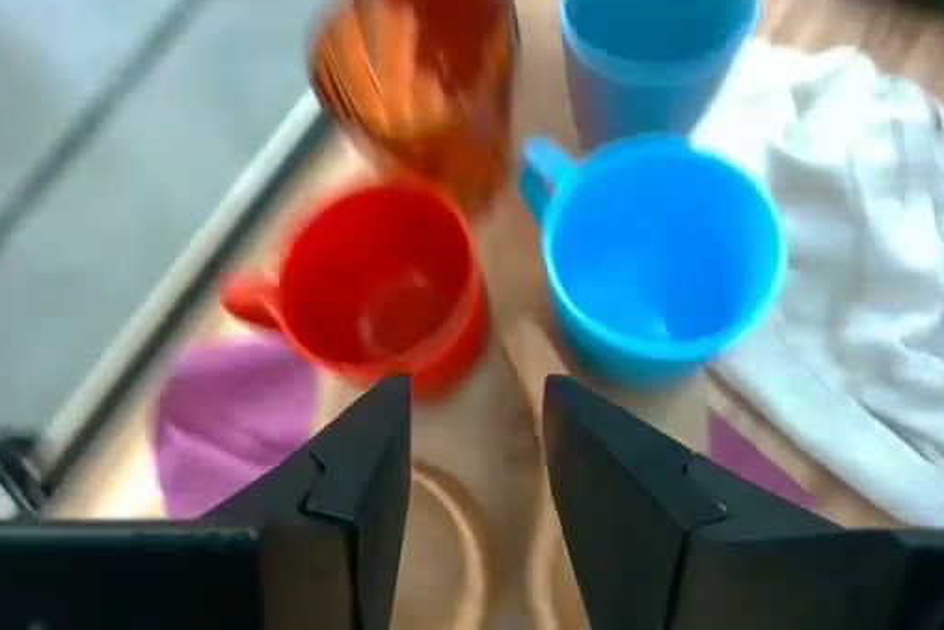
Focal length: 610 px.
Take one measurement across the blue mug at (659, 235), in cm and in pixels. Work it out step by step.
Real span ≈ 9.1 cm
Opposite edges: (636, 139), (692, 369)
Span in pixels = √((692 − 636)² + (369 − 139)²) = 237 px
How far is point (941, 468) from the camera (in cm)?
36.1
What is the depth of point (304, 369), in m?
0.47
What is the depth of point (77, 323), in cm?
155.8
